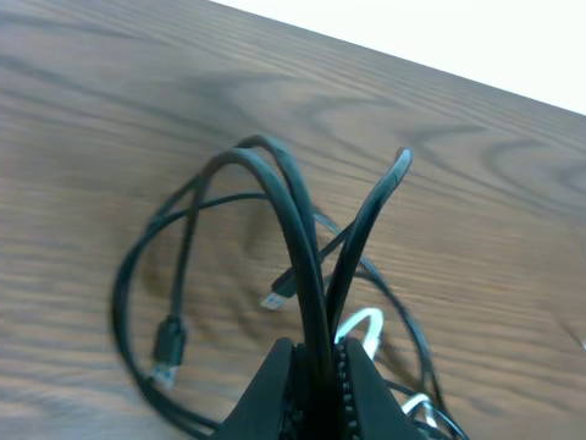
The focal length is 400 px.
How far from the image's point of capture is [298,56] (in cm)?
38.0

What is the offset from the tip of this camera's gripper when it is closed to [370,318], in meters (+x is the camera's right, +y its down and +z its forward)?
(0.056, 0.044, 0.216)

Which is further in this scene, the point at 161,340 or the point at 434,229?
the point at 434,229

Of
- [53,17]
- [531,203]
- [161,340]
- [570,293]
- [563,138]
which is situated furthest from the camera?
[563,138]

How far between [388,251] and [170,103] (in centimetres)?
21.7

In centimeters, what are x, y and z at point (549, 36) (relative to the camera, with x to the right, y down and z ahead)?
(25.9, -18.5, 37.9)

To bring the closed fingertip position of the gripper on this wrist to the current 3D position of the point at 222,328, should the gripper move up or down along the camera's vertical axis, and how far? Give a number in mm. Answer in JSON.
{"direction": "down", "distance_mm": 41}

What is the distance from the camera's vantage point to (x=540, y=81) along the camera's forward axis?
439 millimetres

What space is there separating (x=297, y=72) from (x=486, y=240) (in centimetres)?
24.2

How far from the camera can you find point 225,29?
1.201ft

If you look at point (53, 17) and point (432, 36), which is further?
point (432, 36)

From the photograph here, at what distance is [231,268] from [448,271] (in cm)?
19.2

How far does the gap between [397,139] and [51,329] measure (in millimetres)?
316

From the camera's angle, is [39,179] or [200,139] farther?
[200,139]

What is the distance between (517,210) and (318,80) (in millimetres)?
243

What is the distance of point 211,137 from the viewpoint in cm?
32.6

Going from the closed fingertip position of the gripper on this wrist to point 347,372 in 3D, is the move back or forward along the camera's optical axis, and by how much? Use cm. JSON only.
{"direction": "back", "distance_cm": 1.9}

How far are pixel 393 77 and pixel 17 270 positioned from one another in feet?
1.190

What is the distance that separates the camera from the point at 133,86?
32.1cm

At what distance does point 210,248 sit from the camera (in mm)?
295

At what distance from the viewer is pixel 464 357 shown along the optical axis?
32.3 centimetres

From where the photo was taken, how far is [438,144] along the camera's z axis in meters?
0.395

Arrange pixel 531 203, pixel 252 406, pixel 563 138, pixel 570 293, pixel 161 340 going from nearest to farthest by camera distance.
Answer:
pixel 252 406, pixel 161 340, pixel 570 293, pixel 531 203, pixel 563 138

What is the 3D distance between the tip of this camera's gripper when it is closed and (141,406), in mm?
201

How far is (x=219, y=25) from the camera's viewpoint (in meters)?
0.365

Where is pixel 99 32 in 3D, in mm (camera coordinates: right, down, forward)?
(-156, -151, 329)

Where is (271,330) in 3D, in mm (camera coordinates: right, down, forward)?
(-15, 79, 287)
